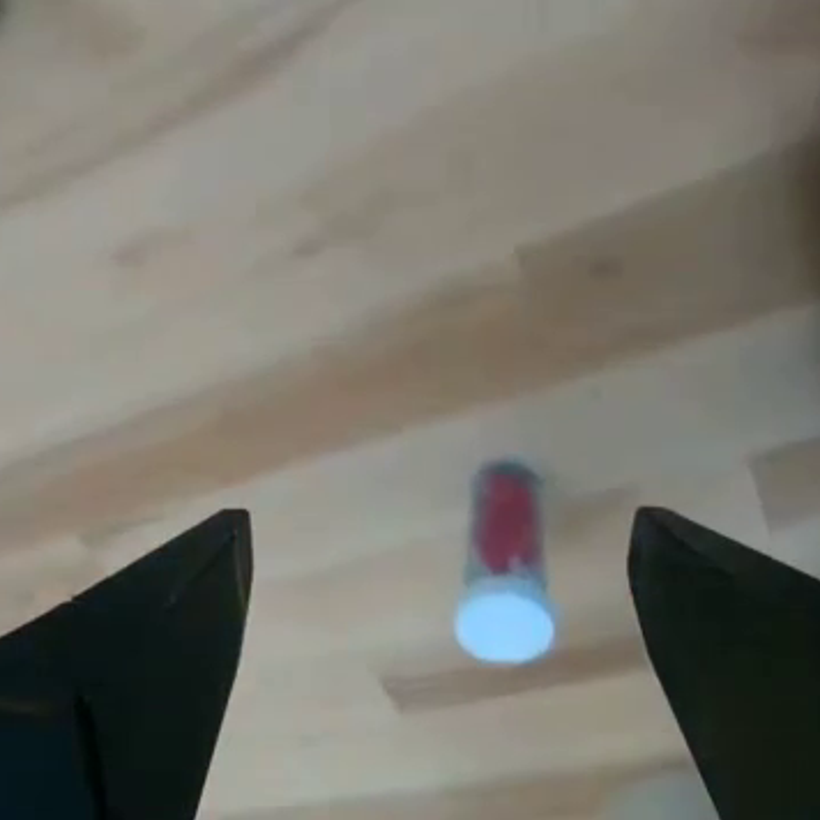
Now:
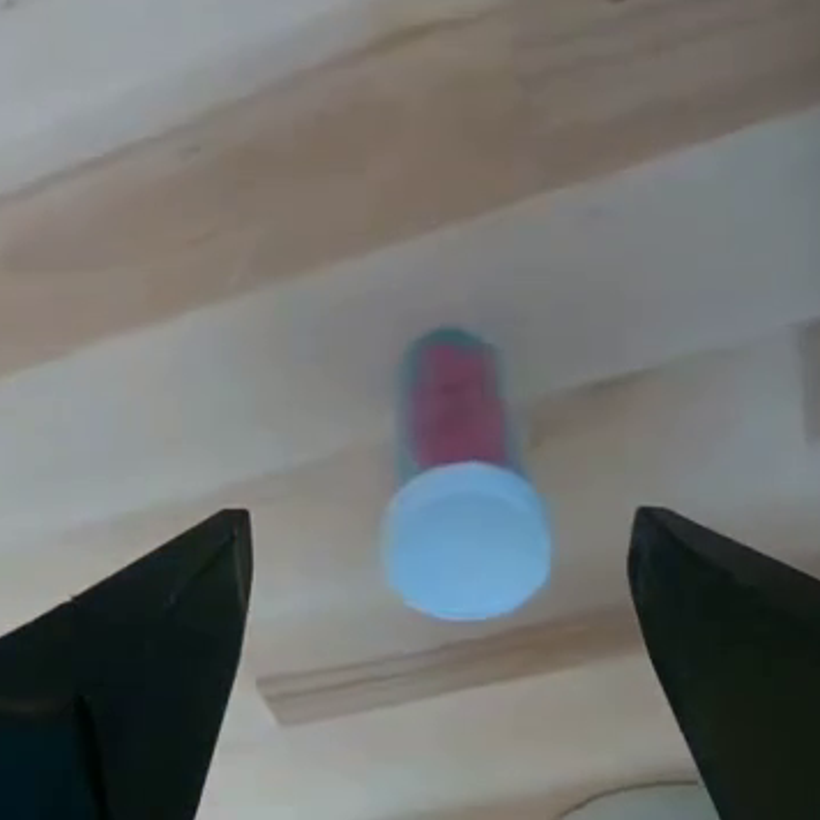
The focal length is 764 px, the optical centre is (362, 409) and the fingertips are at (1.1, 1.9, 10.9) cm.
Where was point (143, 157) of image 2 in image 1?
[299, 367]
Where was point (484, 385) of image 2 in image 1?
[522, 511]
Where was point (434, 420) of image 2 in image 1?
[489, 526]
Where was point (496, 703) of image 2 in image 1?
[548, 702]
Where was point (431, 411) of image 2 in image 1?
[488, 519]
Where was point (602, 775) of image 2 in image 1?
[631, 760]
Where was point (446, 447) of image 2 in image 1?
[495, 547]
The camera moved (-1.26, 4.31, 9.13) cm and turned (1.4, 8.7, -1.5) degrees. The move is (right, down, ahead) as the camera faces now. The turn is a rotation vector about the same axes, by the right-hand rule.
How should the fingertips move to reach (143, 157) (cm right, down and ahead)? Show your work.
Same point in image 1: (299, 367)
Lens distortion: small
With the camera's turn undone = (299, 367) rotated by (-1.4, -8.7, 1.5) degrees = (181, 382)
Shift in y = 382 - 157 = 225 px
Pixels from centre = 382 - 409 = -27 px
Depth = (focal length * move down - pixels from centre * move ahead) / shift = (764 * 4.31 - (-27) * 9.13) / 225 = (3292.84 - (-246.51)) / 225 = 3539.35 / 225 = 15.7 cm
Right of the camera = (x - centre x) * depth / focal length = (143 - 362) * 15.7 / 764 = -4.5 cm
Down from the camera = (y - centre y) * depth / focal length = (157 - 409) * 15.7 / 764 = -5.2 cm
Offset = (right, down, depth) - fingertips = (-4.5, -5.2, 15.7) - (1.1, 1.9, 10.9) = (-5.6, -7.1, 4.8) cm
Between the fingers? no
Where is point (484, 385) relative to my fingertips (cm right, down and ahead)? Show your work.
Same point in image 1: (522, 511)
Lens distortion: small
With the camera's turn undone = (522, 511) rotated by (-1.4, -8.7, 1.5) degrees = (401, 531)
Shift in y = 531 - 385 = 146 px
Pixels from centre = 531 - 409 = 122 px
Depth = (focal length * move down - pixels from centre * move ahead) / shift = (764 * 4.31 - 122 * 9.13) / 146 = (3292.84 - 1113.86) / 146 = 2178.98 / 146 = 14.9 cm
Right of the camera = (x - centre x) * depth / focal length = (484 - 362) * 14.9 / 764 = 2.4 cm
Down from the camera = (y - centre y) * depth / focal length = (385 - 409) * 14.9 / 764 = -0.5 cm
Offset = (right, down, depth) - fingertips = (2.4, -0.5, 14.9) - (1.1, 1.9, 10.9) = (1.3, -2.4, 4.0) cm
Between the fingers? no
